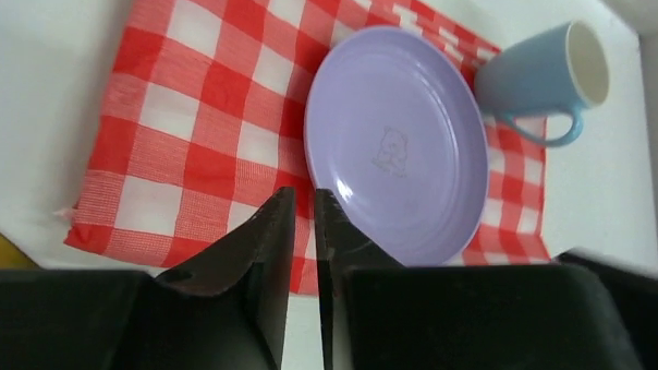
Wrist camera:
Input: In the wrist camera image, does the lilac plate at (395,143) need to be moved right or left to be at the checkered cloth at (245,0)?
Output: left
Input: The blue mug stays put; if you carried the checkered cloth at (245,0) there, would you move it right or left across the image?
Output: right
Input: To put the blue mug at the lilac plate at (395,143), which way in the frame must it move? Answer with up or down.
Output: down
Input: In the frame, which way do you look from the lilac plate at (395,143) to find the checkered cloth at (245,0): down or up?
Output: up
